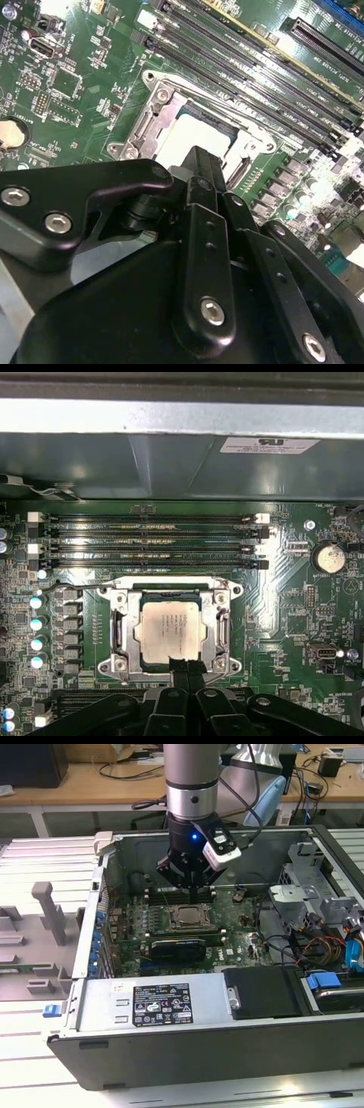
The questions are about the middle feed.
Prompt: I need the width of the coin battery at 328,558. (Unit: cm)
Response: roughly 2.4 centimeters

Prompt: Estimate how far from the lens the cpu at 170,632 is. (Unit: cm)
Response: roughly 20.8 centimeters

Prompt: the depth at the coin battery at 328,558 in cm?
Response: roughly 21.2 centimeters

